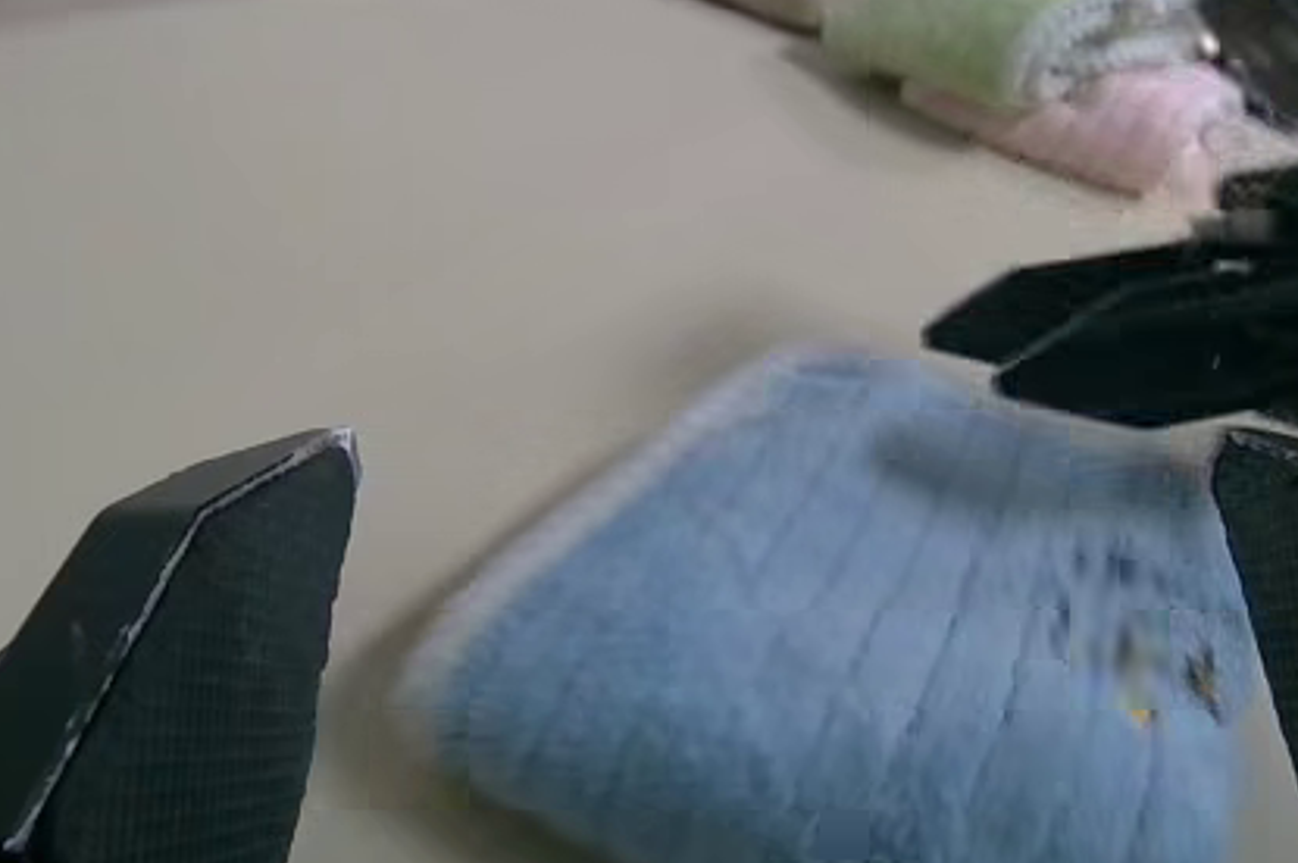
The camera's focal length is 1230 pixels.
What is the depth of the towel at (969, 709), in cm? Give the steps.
True span: about 12.4 cm
Edge pixels: (565, 507), (1228, 839)
Apparent span = sqrt((1228 - 565)^2 + (839 - 507)^2) = 741 px
Distance from the camera = focal length * true span / apparent span = 1230 * 12.4 / 741 = 20.6 cm
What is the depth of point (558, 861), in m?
0.183
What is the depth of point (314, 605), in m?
0.092
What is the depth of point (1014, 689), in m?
0.199
